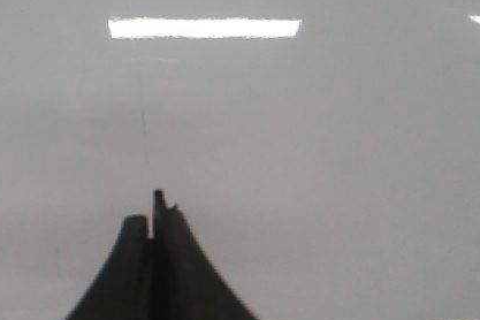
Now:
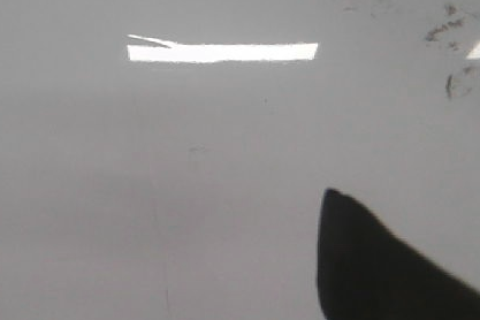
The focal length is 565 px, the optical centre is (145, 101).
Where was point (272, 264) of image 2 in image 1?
[265, 81]
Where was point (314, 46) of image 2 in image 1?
out of view
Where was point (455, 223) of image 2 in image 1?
[477, 30]
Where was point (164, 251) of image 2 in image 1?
[139, 68]
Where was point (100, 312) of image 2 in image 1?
[64, 141]
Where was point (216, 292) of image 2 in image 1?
[200, 116]
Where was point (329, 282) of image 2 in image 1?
on the gripper
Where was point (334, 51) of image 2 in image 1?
out of view
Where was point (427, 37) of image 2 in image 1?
out of view
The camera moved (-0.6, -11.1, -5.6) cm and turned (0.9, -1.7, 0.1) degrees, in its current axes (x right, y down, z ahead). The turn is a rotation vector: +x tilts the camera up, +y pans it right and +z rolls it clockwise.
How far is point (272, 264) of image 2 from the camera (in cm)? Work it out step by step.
Same point in image 1: (265, 81)
Lens distortion: small
Without the rotation = (265, 81) rotated by (-0.9, 1.7, -0.1) degrees = (283, 90)
Shift in y = 90 − 264 = -174 px
Pixels from centre = 90 − 101 = -11 px
Depth = (focal length × move down − pixels from centre × move ahead) ÷ shift = (565 × (-11.1) − (-11) × (-5.6)) ÷ (-174) = (-6271.5 − 61.6) ÷ (-174) = -6333.1 ÷ (-174) = 36.4 cm
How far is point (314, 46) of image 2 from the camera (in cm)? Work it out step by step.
Same point in image 1: out of view, so can't triangulate
Estimated depth ≈ 36.0 cm
